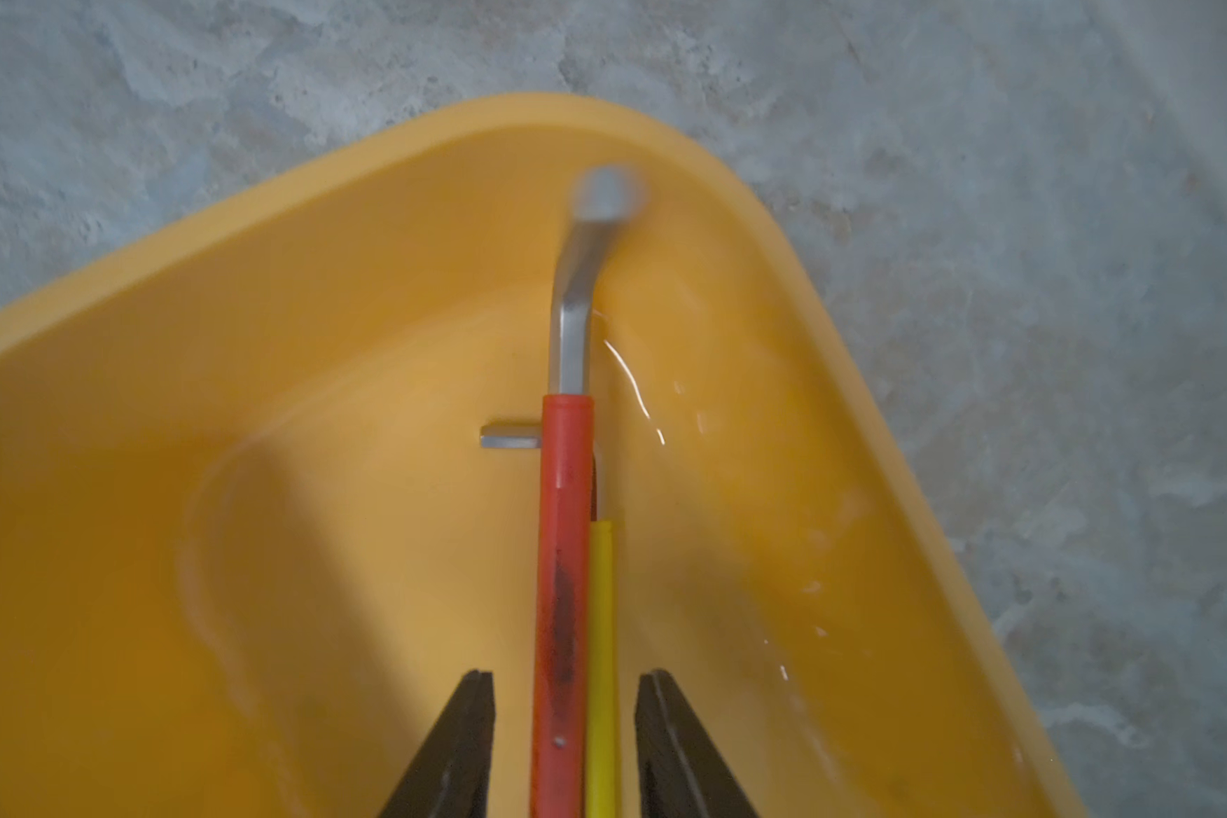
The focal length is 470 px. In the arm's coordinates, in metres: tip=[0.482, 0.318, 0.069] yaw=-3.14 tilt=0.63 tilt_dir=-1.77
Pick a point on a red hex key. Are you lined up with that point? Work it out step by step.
Red hex key: pixel (565, 522)
Where the gripper would land if lowered straight down: (557, 651)
Gap right in the image ≈ 0.002 m
Gap up in the image ≈ 0.029 m
Image right, in the arm's axes = (cos(yaw), sin(yaw)) = (cos(-3.14), sin(-3.14)) = (-1.000, -0.002)
Image up, in the arm's axes = (-sin(yaw), cos(yaw)) = (0.002, -1.000)
Move = gap right × image right + gap up × image up = 0.002 × (-1.000, -0.002) + 0.029 × (0.002, -1.000) = (-0.002, -0.029) m
Goal = tip + move = (0.482, 0.318) + (-0.002, -0.029) = (0.480, 0.289) m
Length of the move = √((-0.002)² + (-0.029)²) = 0.029 m
Lined up (within 0.02 m)? 0.029 ≥ 0.02, so no
